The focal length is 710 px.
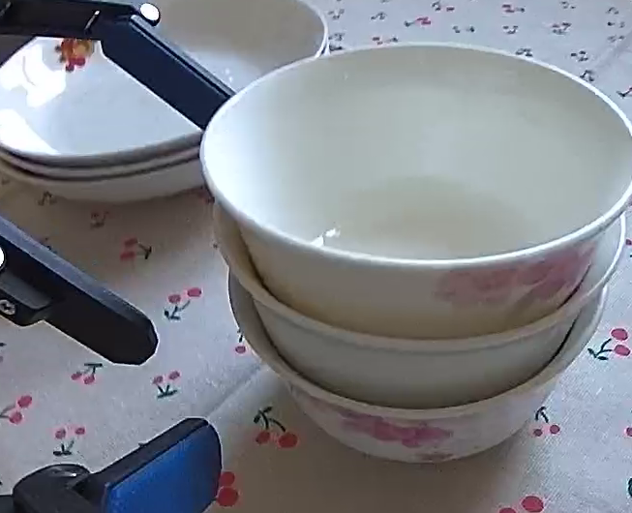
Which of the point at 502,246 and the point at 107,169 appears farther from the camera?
the point at 107,169

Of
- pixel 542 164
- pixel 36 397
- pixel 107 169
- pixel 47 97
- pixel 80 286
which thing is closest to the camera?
pixel 80 286

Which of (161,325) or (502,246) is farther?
(161,325)

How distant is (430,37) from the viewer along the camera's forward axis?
430 millimetres

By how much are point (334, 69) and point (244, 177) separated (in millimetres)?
50

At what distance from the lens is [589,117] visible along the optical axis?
190 mm

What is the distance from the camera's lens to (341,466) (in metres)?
0.216

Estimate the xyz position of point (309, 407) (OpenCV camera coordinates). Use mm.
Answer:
(-2, 39, 188)

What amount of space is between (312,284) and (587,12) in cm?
38.3

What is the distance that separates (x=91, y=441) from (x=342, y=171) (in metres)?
0.122

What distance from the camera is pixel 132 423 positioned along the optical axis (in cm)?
23.4

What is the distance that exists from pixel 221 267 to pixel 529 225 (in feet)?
0.428

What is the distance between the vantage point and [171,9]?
1.345ft

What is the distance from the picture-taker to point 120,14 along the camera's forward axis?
0.736 feet

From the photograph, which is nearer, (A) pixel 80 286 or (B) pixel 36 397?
(A) pixel 80 286

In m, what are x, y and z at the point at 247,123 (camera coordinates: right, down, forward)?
(-0.020, -0.037, 0.198)

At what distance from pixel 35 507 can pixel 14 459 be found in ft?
0.512

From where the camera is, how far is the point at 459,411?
16.6 cm

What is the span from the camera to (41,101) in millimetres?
378

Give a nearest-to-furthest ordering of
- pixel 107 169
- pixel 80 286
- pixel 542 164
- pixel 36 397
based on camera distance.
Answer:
1. pixel 80 286
2. pixel 542 164
3. pixel 36 397
4. pixel 107 169

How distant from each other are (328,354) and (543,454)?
0.298 ft

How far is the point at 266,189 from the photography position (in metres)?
0.203

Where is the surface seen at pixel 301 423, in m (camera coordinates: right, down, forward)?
(-0.006, 0.053, 0.229)
